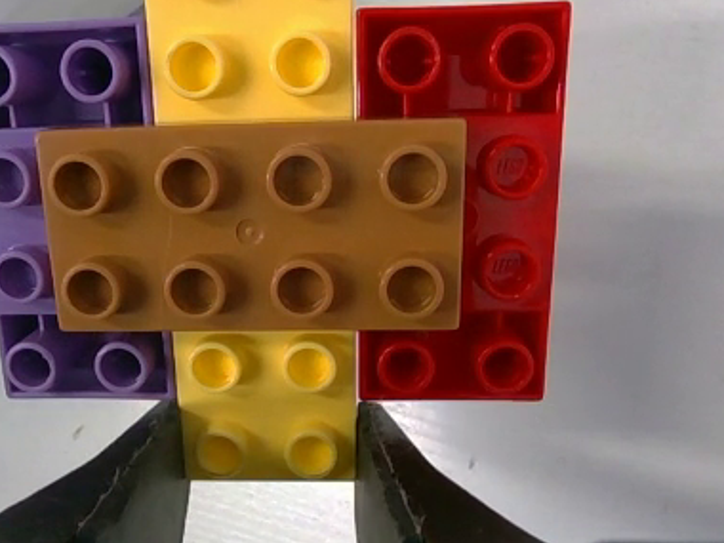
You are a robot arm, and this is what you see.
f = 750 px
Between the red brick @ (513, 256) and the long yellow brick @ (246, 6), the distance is 5.6 cm.
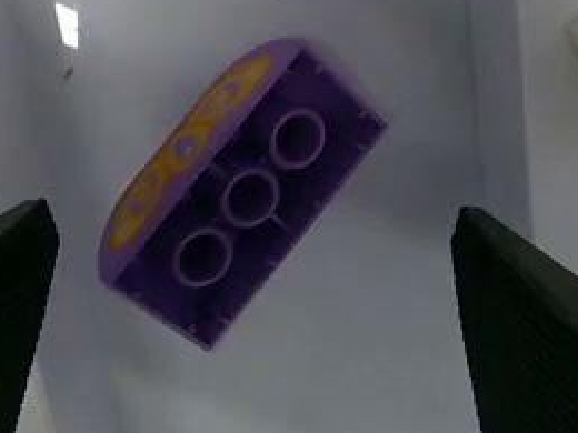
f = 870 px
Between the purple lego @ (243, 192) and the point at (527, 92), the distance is 7.4 cm.
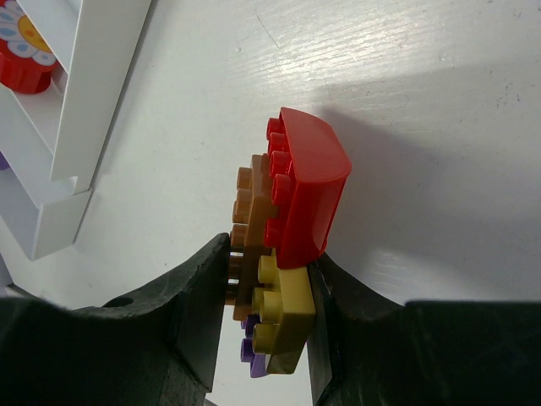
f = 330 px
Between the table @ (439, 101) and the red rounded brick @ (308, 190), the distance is 6.4 cm.
